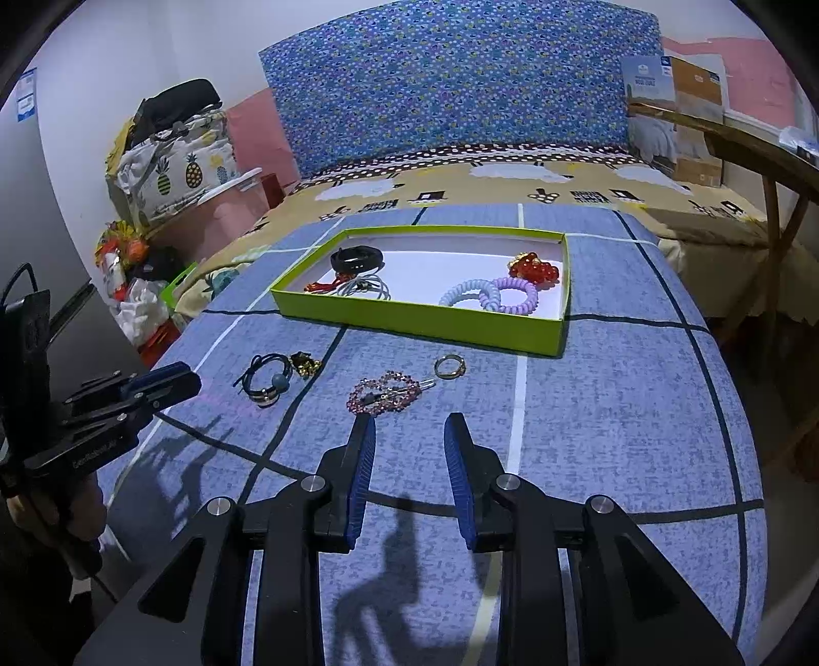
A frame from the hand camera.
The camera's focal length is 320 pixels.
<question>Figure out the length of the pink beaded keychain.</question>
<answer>I'd say 6.3cm.</answer>
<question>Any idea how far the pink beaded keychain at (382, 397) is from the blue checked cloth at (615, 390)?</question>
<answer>Around 15.9cm.</answer>
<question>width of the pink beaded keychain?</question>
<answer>Looks like 2.9cm.</answer>
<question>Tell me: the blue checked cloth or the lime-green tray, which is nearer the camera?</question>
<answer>I'd say the blue checked cloth.</answer>
